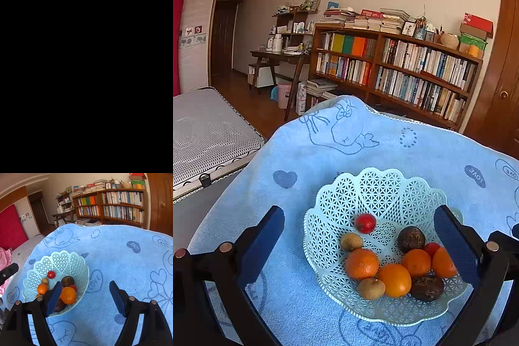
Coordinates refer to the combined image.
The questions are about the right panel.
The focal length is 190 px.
how far between the pale green lattice basket at column 377, row 186 and the bookshelf at column 399, row 68
(Unit: cm) Just the number.
=> 134.9
Across, is the red tomato at column 365, row 223 bigger than 1 centimetre?
=> yes
Could you check which is nearer to the camera, the pale green lattice basket at column 377, row 186 or the bookshelf at column 399, row 68?
=> pale green lattice basket
